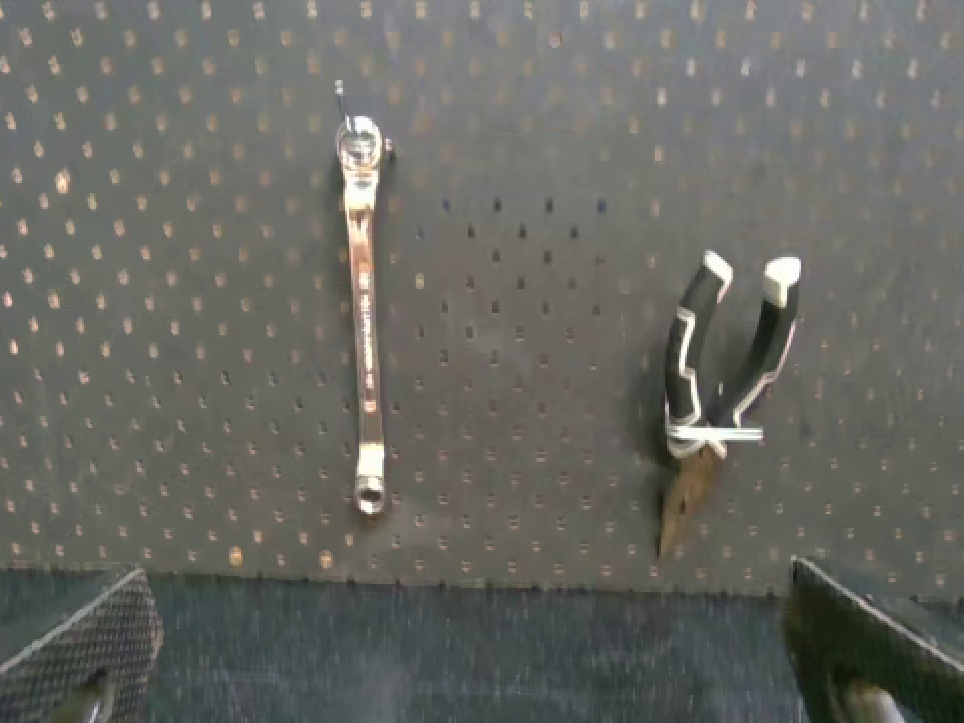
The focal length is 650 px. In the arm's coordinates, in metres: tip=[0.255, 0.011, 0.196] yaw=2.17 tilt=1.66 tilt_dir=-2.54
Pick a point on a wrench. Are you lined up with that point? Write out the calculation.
Wrench: pixel (362, 318)
Where the gripper would land if lowered vertically: below the picture
Offset right in the picture ≈ -0.063 m
Offset up in the picture ≈ 0.238 m
Picture right, in the arm's axes = (cos(yaw), sin(yaw)) = (cos(2.17), sin(2.17)) = (-0.564, 0.826)
Picture up, in the arm's axes = (-sin(yaw), cos(yaw)) = (-0.826, -0.564)
Move = offset right × picture right + offset up × picture up = -0.063 × (-0.564, 0.826) + 0.238 × (-0.826, -0.564) = (-0.161, -0.186) m
New position = tip + move = (0.255, 0.011) + (-0.161, -0.186) = (0.094, -0.175) m
Length of the move = √((-0.161)² + (-0.186)²) = 0.246 m
Lined up (within 0.02 m)? 0.246 ≥ 0.02, so no
